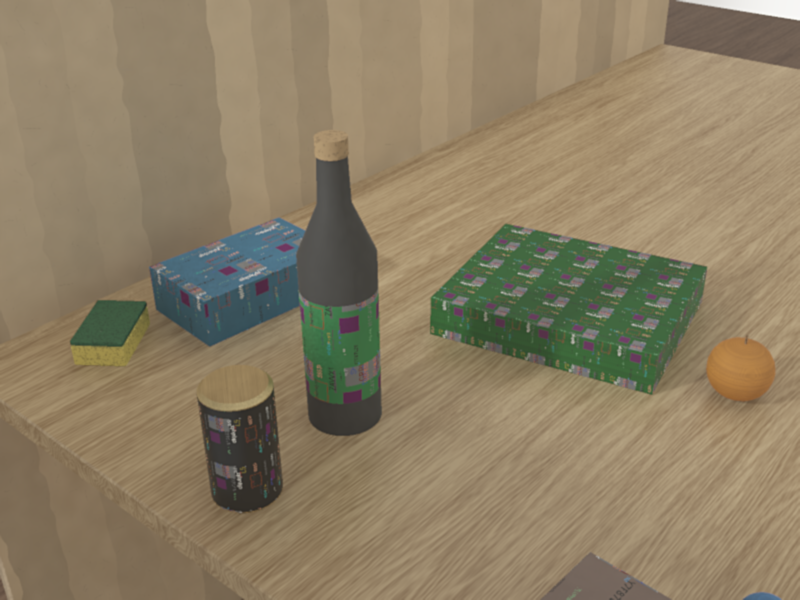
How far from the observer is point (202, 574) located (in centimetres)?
153.6

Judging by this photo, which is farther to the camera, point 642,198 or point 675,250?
point 642,198

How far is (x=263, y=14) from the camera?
4.136 ft

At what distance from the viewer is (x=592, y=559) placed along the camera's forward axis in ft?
2.415

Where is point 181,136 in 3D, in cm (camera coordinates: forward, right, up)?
(122.3, -27.6, 20.7)

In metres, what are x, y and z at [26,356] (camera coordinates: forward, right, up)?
(1.097, -0.423, -0.064)

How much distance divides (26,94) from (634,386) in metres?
0.723

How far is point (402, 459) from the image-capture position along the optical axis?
0.933 m

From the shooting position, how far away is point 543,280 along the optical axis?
1.131 meters

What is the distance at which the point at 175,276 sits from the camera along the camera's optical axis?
1129 millimetres

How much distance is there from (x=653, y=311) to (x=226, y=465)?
50.4cm

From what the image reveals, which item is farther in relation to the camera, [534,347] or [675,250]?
[675,250]

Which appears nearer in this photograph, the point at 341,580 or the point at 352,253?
the point at 341,580

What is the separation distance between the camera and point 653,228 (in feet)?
4.460

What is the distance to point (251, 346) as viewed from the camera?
1109 millimetres

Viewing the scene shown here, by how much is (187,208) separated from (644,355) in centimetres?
62.1

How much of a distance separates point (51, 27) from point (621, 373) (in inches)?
28.09
